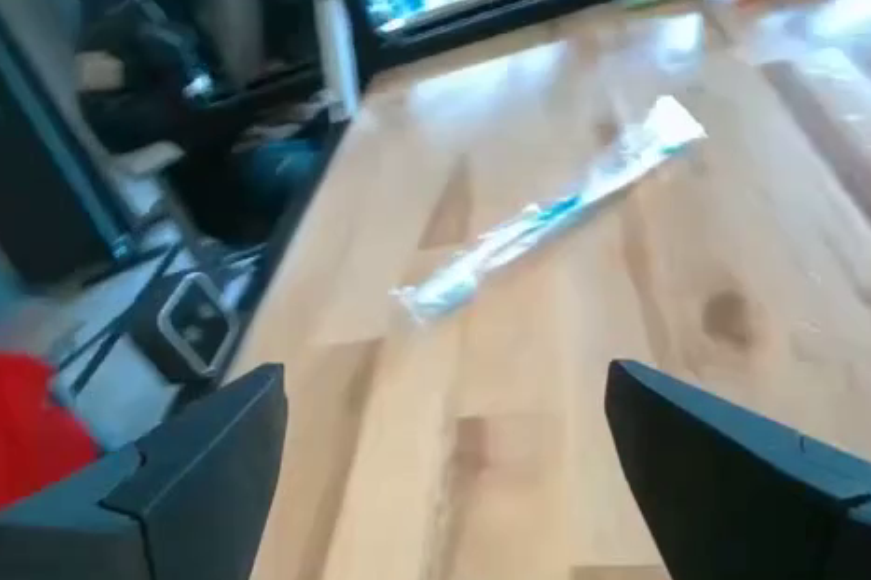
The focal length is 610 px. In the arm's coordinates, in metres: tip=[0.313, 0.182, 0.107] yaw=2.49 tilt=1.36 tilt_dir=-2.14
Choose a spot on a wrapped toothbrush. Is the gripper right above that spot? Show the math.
Wrapped toothbrush: pixel (556, 224)
Where the gripper would land: below the picture
Error right in the picture ≈ 0.038 m
Error up in the picture ≈ 0.205 m
Picture right, in the arm's axes = (cos(yaw), sin(yaw)) = (cos(2.49), sin(2.49)) = (-0.795, 0.606)
Picture up, in the arm's axes = (-sin(yaw), cos(yaw)) = (-0.606, -0.795)
Move = error right * picture right + error up * picture up = 0.038 * (-0.795, 0.606) + 0.205 * (-0.606, -0.795) = (-0.154, -0.140) m
New position = tip + move = (0.313, 0.182) + (-0.154, -0.140) = (0.159, 0.042) m
Distance to move = sqrt((-0.154)^2 + (-0.140)^2) = 0.208 m
Lined up (within 0.02 m)? 0.208 >= 0.02, so no
